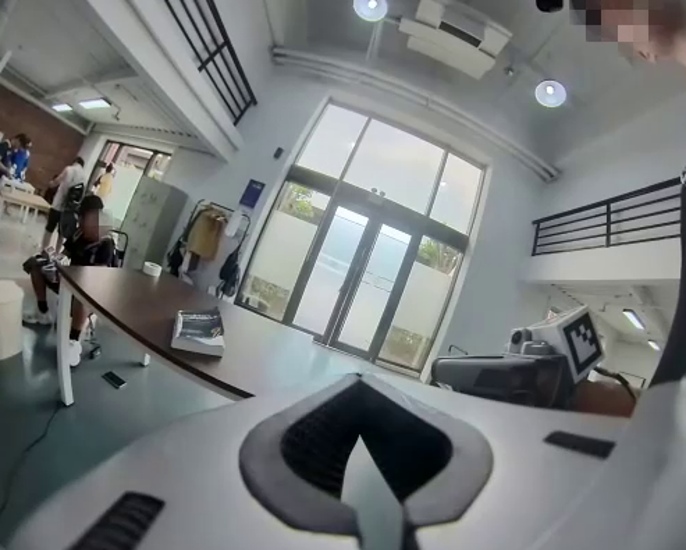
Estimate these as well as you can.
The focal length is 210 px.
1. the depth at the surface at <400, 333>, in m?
3.532 m
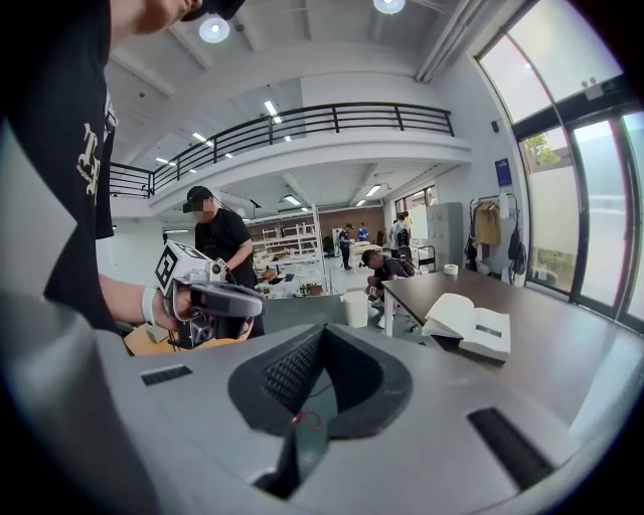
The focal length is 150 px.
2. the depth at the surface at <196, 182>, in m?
2.545 m
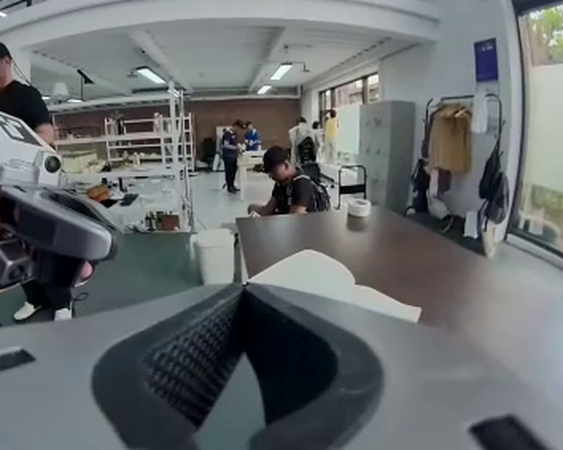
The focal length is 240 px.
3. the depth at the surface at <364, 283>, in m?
0.695 m
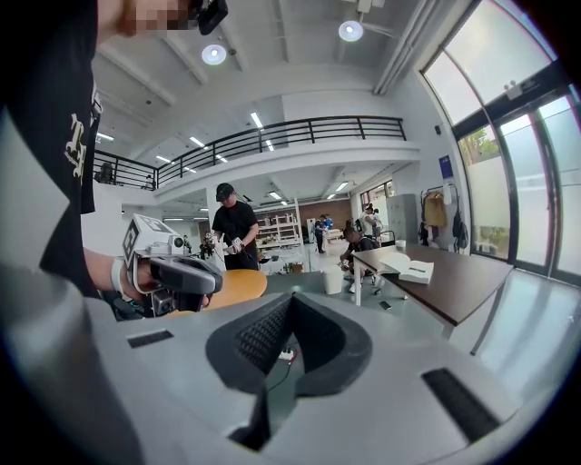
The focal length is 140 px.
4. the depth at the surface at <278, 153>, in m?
2.825 m
